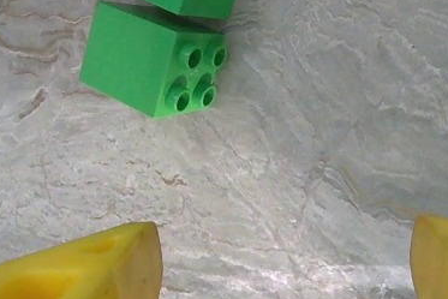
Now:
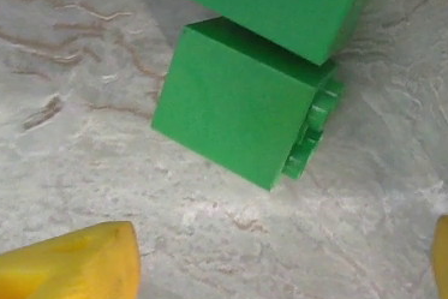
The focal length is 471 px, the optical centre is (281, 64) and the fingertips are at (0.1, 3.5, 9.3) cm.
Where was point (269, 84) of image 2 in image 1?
[148, 34]
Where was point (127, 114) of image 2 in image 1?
[88, 96]
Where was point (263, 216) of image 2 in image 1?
[183, 171]
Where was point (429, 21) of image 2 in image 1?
out of view
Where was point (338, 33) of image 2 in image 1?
out of view
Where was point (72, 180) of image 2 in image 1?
[50, 158]
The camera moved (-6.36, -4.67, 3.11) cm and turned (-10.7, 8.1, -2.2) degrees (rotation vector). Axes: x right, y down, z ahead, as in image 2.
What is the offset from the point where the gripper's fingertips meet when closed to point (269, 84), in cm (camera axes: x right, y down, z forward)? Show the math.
Same point in image 1: (148, 34)
Lens distortion: small
Corrected for the turn = (148, 34) rotated by (10.7, -8.1, 2.2) degrees = (70, -68)
Shift in x = 70 - 269 = -199 px
Pixels from centre = 70 - 281 = -211 px
Depth = (focal length * move right - pixels from centre * move ahead) / shift = (471 * (-6.36) - (-211) * 3.11) / (-199) = (-2995.56 - (-656.21)) / (-199) = -2339.35 / (-199) = 11.8 cm
Right of the camera = (x - centre x) * depth / focal length = (269 - 281) * 11.8 / 471 = -0.3 cm
Down from the camera = (y - centre y) * depth / focal length = (84 - 64) * 11.8 / 471 = 0.5 cm
Offset = (right, down, depth) - fingertips = (-0.3, 0.5, 11.8) - (0.1, 3.5, 9.3) = (-0.4, -3.0, 2.5) cm
If I closed now, would that point be between the fingertips? no
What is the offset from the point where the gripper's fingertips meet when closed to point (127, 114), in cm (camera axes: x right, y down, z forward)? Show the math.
Same point in image 1: (88, 96)
Lens distortion: small
Corrected for the turn = (88, 96) rotated by (10.7, -8.1, 2.2) degrees = (4, -3)
Shift in x = 4 - 127 = -123 px
Pixels from centre = 4 - 281 = -277 px
Depth = (focal length * move right - pixels from centre * move ahead) / shift = (471 * (-6.36) - (-277) * 3.11) / (-123) = (-2995.56 - (-861.47)) / (-123) = -2134.09 / (-123) = 17.4 cm
Right of the camera = (x - centre x) * depth / focal length = (127 - 281) * 17.4 / 471 = -5.7 cm
Down from the camera = (y - centre y) * depth / focal length = (114 - 64) * 17.4 / 471 = 1.8 cm
Offset = (right, down, depth) - fingertips = (-5.7, 1.8, 17.4) - (0.1, 3.5, 9.3) = (-5.8, -1.7, 8.1) cm
If I closed now, would that point be between the fingertips? no
